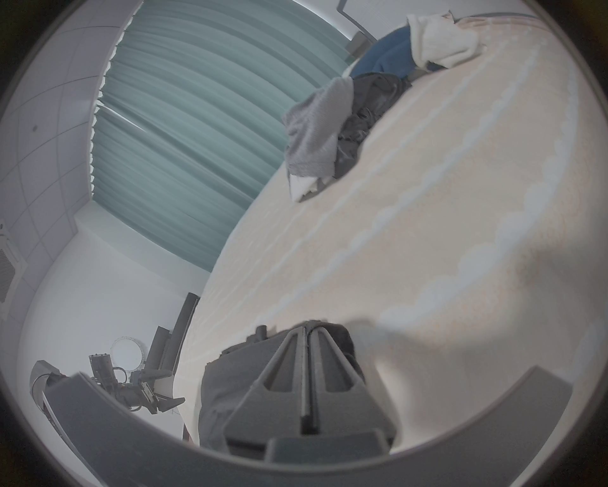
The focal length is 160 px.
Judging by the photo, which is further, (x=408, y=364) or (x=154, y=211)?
(x=154, y=211)

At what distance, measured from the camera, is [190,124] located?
110.5 cm

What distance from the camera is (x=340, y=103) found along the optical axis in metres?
0.213

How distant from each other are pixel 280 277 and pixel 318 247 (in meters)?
0.076

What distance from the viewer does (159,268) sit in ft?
6.281

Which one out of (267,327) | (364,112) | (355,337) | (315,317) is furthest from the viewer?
(364,112)

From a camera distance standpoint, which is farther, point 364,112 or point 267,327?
point 364,112

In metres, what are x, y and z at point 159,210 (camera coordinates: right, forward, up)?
(-1.858, 1.674, 0.438)

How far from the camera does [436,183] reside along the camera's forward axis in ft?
0.332

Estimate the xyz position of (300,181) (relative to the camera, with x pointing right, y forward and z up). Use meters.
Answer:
(-0.005, 0.271, 0.107)

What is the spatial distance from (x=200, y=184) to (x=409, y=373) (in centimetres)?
198.9

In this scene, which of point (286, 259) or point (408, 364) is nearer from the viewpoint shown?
point (408, 364)

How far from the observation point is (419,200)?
109mm

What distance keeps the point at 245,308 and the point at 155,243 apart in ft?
9.218

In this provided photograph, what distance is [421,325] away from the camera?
0.233 feet

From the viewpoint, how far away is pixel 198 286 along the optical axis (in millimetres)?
2233

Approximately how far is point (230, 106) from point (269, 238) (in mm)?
1431

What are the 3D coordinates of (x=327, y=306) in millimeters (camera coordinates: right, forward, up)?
(20, 135, -53)

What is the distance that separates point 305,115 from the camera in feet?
0.768

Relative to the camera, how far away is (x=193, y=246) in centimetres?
209.9

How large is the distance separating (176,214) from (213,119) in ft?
4.125

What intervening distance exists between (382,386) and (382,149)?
0.789ft

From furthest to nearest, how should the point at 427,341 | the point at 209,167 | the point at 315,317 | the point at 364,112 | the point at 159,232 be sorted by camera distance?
the point at 159,232
the point at 209,167
the point at 364,112
the point at 315,317
the point at 427,341
